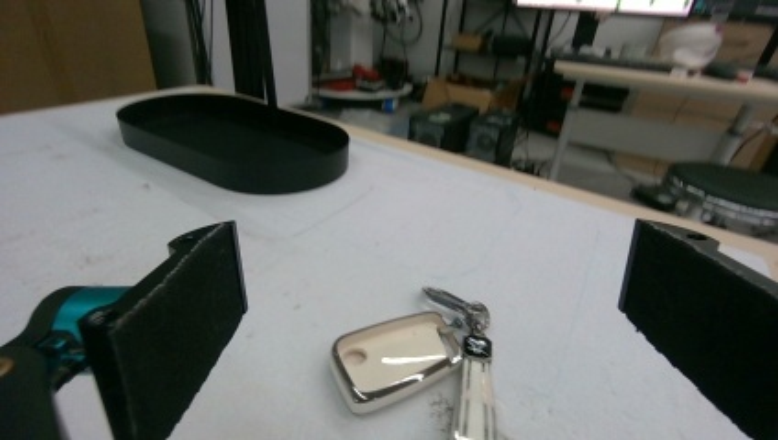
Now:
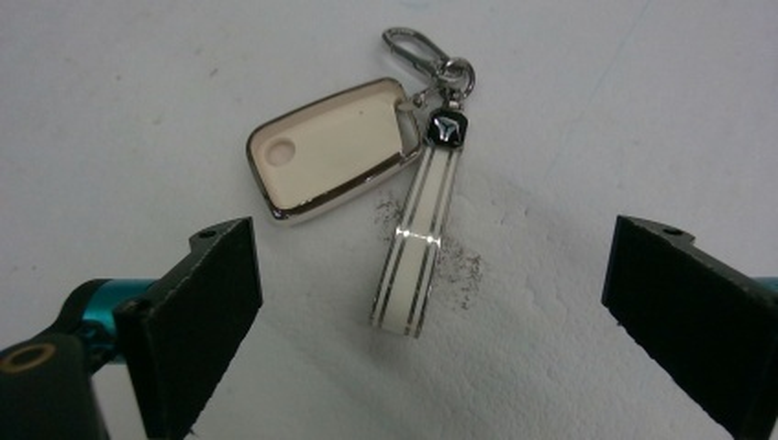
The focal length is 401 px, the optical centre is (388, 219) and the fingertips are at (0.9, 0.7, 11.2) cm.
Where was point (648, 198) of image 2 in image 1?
[638, 401]
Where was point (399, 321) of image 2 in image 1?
out of view
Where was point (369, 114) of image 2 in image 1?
[420, 335]
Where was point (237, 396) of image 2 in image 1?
out of view
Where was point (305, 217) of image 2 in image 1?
[377, 404]
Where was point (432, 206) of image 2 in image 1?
[478, 399]
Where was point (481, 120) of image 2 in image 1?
[498, 346]
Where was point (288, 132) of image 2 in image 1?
[362, 344]
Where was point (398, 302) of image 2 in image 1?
out of view
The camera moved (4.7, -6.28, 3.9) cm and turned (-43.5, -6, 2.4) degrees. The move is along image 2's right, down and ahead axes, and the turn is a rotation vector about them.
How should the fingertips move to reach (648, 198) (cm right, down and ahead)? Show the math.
Same point in image 1: (638, 401)
Lens distortion: small
Corrected for the turn = (638, 401) rotated by (43.5, 6, -2.4) degrees = (694, 69)
Shift in y = 69 - 198 = -129 px
Pixels from centre = 69 - 219 = -150 px
Depth = (focal length · move down - pixels from centre · move ahead) / shift = (401 · (-6.28) - (-150) · 3.9) / (-129) = (-2518.28 - (-585)) / (-129) = -1933.28 / (-129) = 15.0 cm
Right of the camera = (x - centre x) · depth / focal length = (648 - 388) · 15.0 / 401 = 9.7 cm
Down from the camera = (y - centre y) · depth / focal length = (198 - 219) · 15.0 / 401 = -0.8 cm
Offset = (right, down, depth) - fingertips = (9.7, -0.8, 15.0) - (0.9, 0.7, 11.2) = (8.8, -1.5, 3.8) cm
If I closed now, would that point be between the fingertips? no
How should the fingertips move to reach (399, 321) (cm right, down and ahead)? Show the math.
Same point in image 1: out of view, so can't triangulate
Estimated depth ≈ 13.2 cm
Right of the camera = (x - centre x) · depth / focal length = (399 - 388) · 13.2 / 401 = 0.4 cm
Down from the camera = (y - centre y) · depth / focal length = (321 - 219) · 13.2 / 401 = 3.4 cm
Offset = (right, down, depth) - fingertips = (0.4, 3.4, 13.2) - (0.9, 0.7, 11.2) = (-0.5, 2.7, 2.0) cm
If I closed now, would that point be between the fingertips? no
